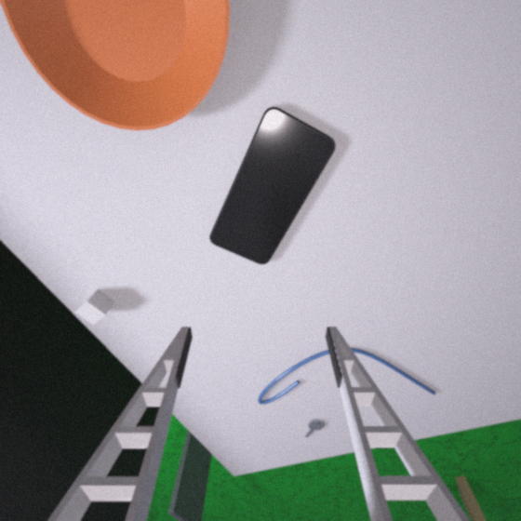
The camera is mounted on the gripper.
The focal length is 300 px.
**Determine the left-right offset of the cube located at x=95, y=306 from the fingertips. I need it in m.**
0.189 m to the left, roughly.

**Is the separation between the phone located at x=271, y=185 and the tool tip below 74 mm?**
No

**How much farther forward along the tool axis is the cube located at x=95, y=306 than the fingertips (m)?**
The cube located at x=95, y=306 is 0.157 m ahead.

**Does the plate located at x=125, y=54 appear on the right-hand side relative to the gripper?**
No

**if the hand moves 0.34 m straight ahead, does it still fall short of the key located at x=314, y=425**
No

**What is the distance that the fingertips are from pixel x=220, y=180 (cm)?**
Around 18.6 cm, I'd say.

